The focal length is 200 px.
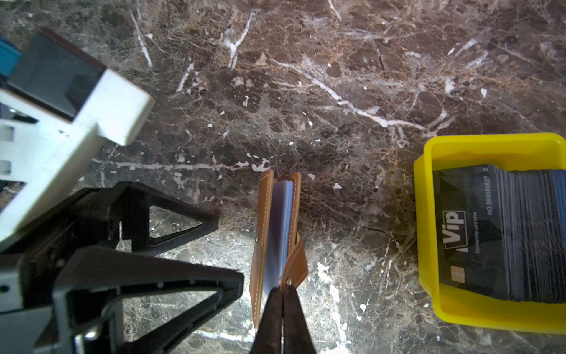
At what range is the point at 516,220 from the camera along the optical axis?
0.464 feet

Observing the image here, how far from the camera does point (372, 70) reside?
0.699ft

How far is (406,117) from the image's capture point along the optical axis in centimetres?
20.3

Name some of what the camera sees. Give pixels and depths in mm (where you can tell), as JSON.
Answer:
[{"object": "holder", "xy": [260, 233]}, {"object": "cards", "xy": [489, 238], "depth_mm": 145}, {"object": "worktop", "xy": [337, 91], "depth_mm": 217}, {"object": "tray", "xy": [426, 214], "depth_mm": 159}]

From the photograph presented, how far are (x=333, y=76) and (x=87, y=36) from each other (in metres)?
0.350

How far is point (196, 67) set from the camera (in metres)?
0.249

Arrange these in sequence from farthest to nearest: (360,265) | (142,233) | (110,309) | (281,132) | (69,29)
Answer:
(69,29) > (281,132) > (360,265) > (142,233) > (110,309)

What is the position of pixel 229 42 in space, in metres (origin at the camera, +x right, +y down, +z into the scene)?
(-0.063, -0.163, 0.245)

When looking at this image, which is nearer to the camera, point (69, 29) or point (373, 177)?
point (373, 177)

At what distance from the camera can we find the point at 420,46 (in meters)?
0.208

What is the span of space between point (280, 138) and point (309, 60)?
0.091 m

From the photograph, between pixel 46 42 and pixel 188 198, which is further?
pixel 188 198

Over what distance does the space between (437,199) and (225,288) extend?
186 mm

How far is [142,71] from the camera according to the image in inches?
10.30

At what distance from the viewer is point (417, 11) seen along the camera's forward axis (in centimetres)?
21.1

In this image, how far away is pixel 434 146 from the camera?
0.161 m

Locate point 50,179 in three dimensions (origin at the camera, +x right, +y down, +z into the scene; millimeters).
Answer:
(-110, -2, 95)
